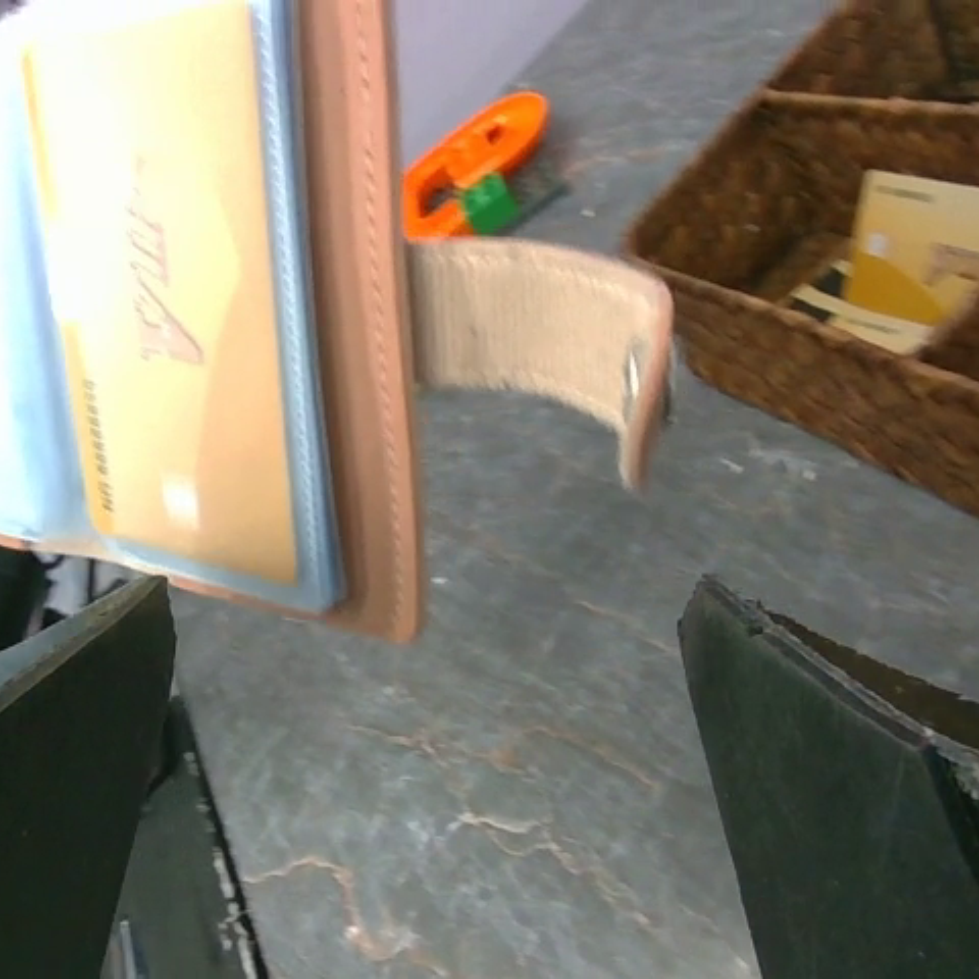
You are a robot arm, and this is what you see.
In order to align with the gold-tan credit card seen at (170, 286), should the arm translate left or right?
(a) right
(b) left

(b)

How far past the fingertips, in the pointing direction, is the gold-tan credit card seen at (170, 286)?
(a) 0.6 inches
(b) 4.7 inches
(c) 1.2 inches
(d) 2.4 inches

(c)

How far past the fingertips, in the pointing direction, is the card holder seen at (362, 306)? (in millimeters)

17 millimeters

